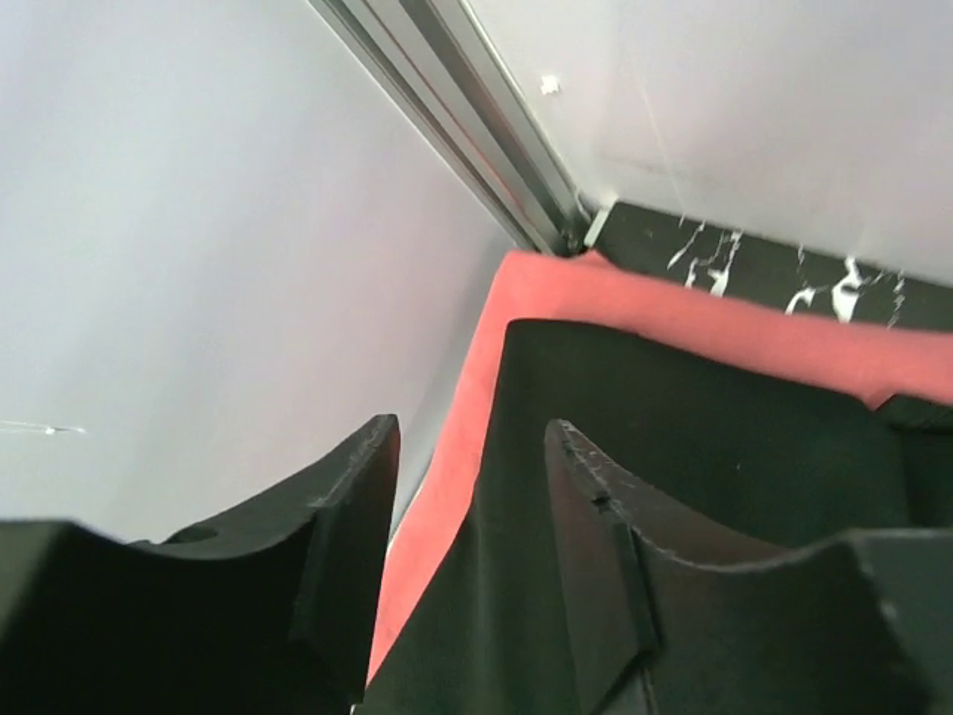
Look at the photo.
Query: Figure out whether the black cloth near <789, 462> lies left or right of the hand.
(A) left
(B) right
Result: (B) right
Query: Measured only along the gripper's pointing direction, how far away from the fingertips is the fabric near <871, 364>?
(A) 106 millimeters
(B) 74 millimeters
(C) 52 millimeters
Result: (C) 52 millimeters
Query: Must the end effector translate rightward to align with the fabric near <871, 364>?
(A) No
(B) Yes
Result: (B) Yes
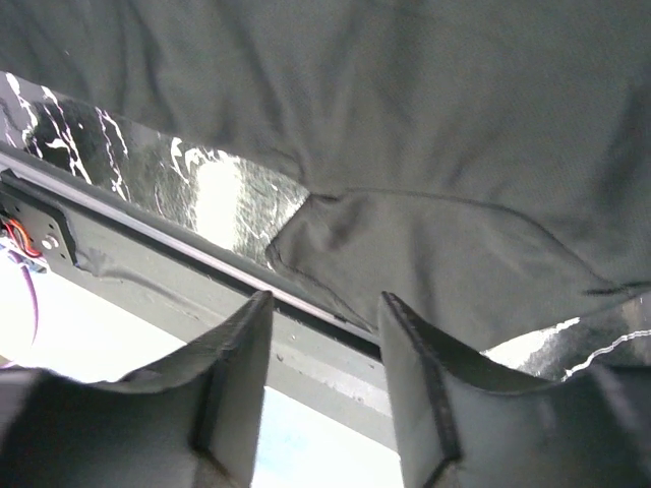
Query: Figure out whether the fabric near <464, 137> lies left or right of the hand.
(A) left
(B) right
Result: (B) right
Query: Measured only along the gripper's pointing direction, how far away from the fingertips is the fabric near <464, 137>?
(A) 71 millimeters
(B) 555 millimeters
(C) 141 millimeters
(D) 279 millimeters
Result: (A) 71 millimeters
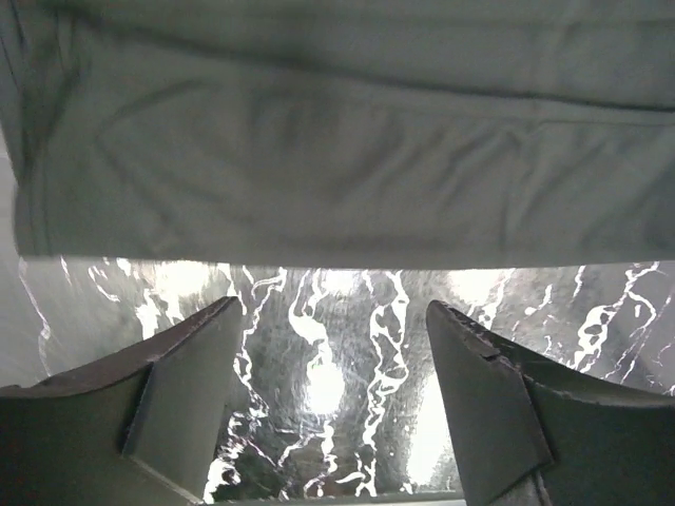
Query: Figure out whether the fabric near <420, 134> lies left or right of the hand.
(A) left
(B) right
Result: (B) right
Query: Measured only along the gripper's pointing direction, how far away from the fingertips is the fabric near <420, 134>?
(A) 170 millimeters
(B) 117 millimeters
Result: (B) 117 millimeters
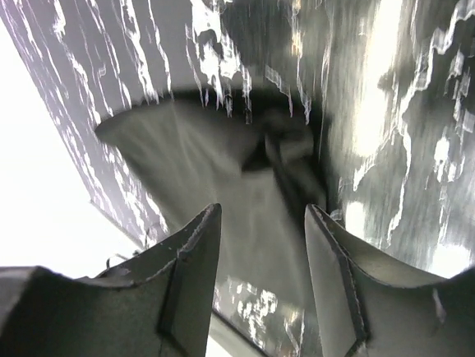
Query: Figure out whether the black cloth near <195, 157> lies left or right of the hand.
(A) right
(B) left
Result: (B) left
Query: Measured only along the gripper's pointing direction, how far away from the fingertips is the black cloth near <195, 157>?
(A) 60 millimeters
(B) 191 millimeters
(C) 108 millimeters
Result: (C) 108 millimeters
